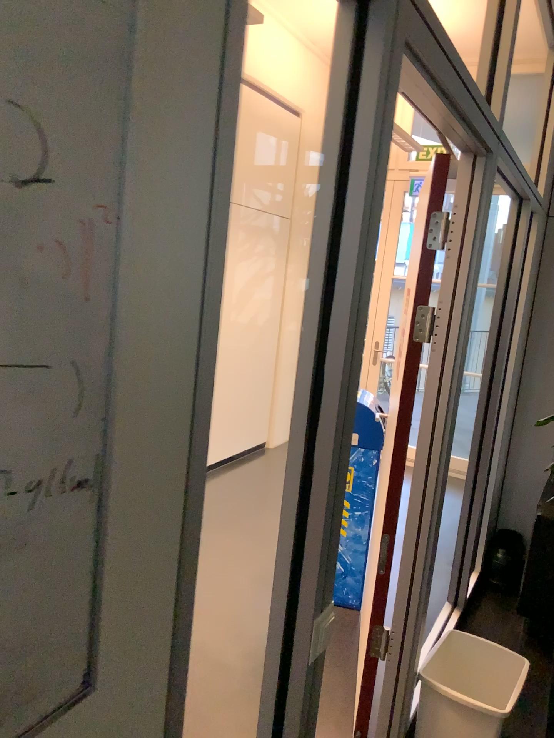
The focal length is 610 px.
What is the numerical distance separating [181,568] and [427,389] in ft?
4.76

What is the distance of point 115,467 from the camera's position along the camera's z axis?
21.3 inches

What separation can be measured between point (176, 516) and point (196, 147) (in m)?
0.38

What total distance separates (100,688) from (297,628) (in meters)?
0.61

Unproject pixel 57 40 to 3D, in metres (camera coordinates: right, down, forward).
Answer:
(-0.15, -0.21, 0.41)

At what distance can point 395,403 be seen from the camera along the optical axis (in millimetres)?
2078

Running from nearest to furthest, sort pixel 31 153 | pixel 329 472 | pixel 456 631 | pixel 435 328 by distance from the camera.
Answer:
pixel 31 153 < pixel 329 472 < pixel 435 328 < pixel 456 631

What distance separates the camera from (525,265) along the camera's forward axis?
2.92 m

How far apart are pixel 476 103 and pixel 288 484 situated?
1176 mm

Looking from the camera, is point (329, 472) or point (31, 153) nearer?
point (31, 153)

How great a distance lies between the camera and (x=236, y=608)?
3.18 m

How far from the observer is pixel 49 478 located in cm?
47

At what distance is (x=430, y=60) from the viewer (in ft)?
4.08

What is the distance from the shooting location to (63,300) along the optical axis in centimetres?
45

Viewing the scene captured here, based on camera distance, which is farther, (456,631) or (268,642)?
(456,631)

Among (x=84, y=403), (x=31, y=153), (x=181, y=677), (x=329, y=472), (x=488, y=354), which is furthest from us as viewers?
(x=488, y=354)

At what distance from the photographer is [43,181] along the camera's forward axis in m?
0.42

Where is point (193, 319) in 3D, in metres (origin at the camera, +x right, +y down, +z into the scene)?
(-0.09, -0.04, 0.63)

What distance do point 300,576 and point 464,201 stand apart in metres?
1.29

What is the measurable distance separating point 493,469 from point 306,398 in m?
2.34

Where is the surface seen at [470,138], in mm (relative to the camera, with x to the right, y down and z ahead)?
(529, -607, 1674)

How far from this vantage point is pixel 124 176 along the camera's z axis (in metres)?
0.49

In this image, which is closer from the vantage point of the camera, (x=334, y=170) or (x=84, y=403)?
(x=84, y=403)
